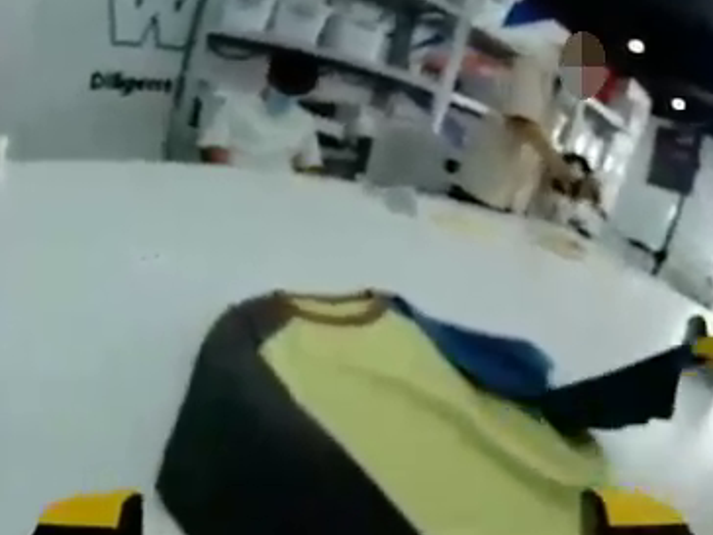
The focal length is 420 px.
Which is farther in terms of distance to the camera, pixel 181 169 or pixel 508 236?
pixel 508 236

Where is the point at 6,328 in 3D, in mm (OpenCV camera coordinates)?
(-308, 42, 268)

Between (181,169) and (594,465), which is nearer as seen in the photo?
(594,465)

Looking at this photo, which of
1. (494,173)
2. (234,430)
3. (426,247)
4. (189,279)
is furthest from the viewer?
(494,173)

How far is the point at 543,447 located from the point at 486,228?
36.11 inches

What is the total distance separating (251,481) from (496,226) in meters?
1.179

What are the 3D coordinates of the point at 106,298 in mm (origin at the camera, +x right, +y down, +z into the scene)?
(-246, 25, 358)

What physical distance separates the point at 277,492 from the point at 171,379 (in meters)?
0.135

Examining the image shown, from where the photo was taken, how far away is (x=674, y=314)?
1029mm

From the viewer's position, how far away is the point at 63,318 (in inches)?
12.17

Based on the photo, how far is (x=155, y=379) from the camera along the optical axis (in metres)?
0.283

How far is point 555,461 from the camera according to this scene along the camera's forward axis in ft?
0.960

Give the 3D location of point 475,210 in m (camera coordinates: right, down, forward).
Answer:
(0.407, -0.202, 1.398)

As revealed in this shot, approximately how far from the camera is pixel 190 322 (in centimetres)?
36.5

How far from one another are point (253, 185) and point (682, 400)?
939mm

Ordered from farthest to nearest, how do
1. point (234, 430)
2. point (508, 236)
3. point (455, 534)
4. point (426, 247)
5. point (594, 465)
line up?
point (508, 236), point (426, 247), point (594, 465), point (234, 430), point (455, 534)

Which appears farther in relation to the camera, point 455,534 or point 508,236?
point 508,236

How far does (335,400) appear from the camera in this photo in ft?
0.983

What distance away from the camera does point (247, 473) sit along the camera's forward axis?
213 millimetres

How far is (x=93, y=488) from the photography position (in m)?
0.180

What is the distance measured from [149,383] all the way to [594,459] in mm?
390

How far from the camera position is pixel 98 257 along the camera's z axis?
42.5 cm

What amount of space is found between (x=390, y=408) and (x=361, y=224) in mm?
550
